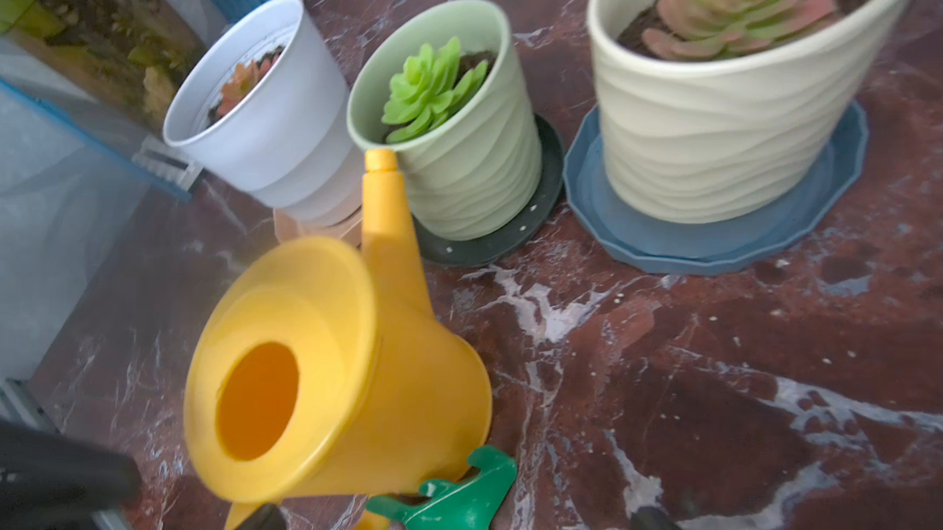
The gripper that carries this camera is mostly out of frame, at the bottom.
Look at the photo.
Where is the yellow watering can at pixel (339, 395) left-right relative to the gripper fingers, and how far? (in metres)
left: 0.038
Where is the succulent at pixel (724, 17) left-right relative to the gripper fingers, and how far? (in metres)
right: 0.104
Where is the blue saucer at pixel (662, 247) left-right relative to the gripper fingers, and how far? (in metres)
right: 0.114
